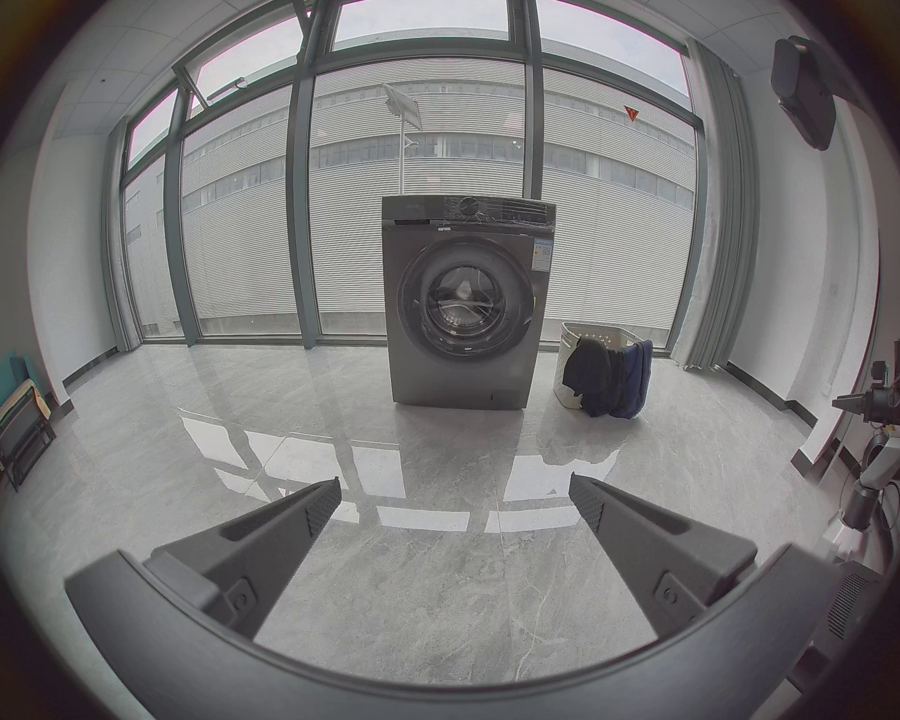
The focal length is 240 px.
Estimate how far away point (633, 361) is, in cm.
87.7
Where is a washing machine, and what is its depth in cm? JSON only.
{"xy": [467, 261], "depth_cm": 78.2}
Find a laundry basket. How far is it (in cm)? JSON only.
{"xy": [617, 338], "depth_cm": 110.4}
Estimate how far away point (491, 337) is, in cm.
89.0
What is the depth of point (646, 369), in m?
0.877
